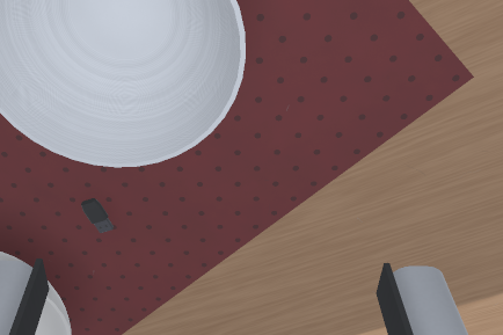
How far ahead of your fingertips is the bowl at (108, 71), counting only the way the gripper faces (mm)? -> 276 mm
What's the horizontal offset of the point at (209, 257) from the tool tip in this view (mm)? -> left 6 mm
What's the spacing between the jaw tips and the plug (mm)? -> 360 mm
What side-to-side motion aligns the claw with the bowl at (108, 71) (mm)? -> left 73 mm
